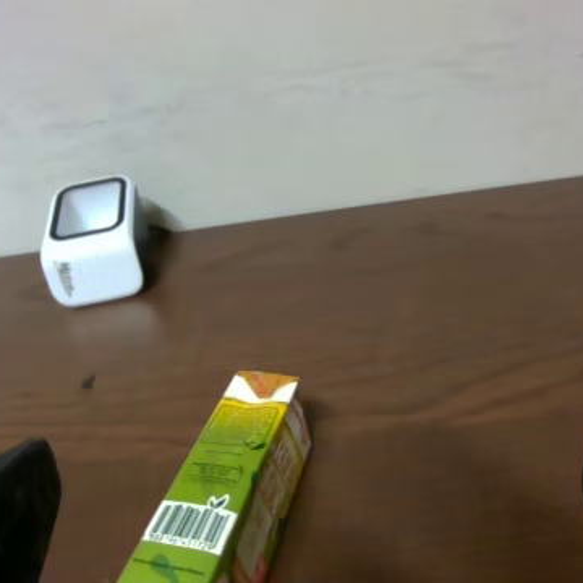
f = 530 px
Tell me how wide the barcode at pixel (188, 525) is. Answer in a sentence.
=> From the image, the width of the barcode at pixel (188, 525) is estimated at 0.018 m.
